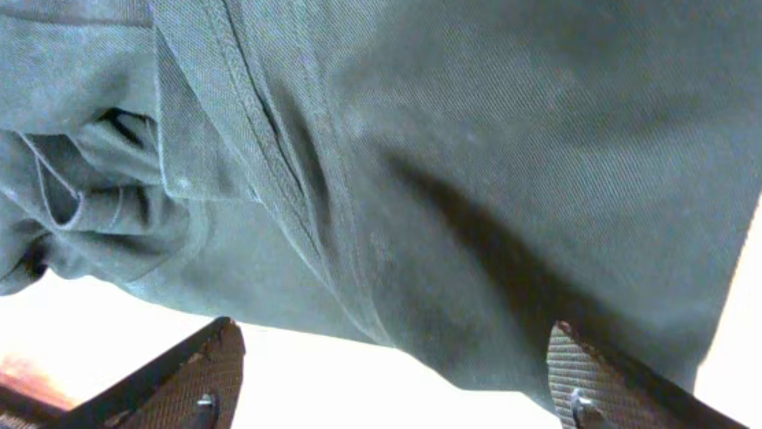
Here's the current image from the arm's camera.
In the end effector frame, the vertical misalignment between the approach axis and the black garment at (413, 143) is 20 mm up.
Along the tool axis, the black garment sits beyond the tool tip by 69 mm.
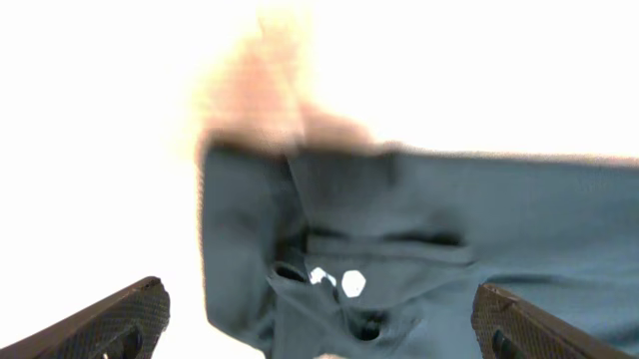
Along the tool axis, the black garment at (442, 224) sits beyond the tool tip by 154 mm.
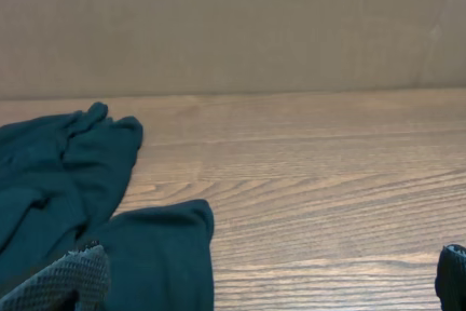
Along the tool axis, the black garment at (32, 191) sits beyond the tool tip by 207 mm.
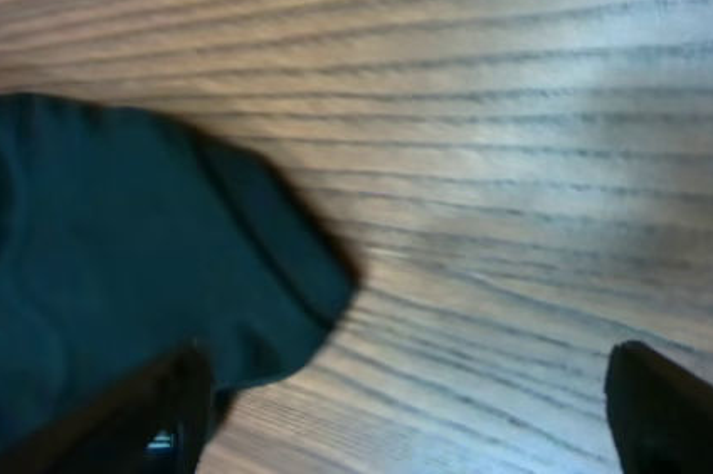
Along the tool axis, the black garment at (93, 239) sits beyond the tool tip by 100 mm.
